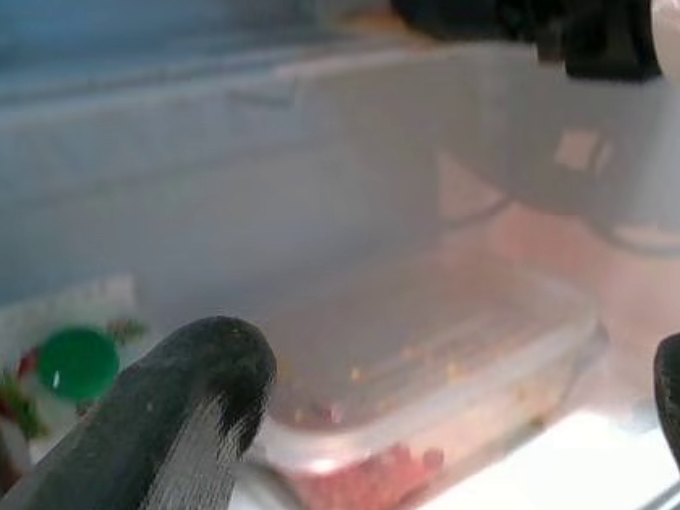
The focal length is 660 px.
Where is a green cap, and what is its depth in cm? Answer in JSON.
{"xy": [80, 361], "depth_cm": 24.7}
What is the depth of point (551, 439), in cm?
32.8
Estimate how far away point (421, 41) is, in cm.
25.1
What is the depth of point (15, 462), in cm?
23.5
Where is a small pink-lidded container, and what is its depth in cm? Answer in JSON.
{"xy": [421, 366], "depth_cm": 28.7}
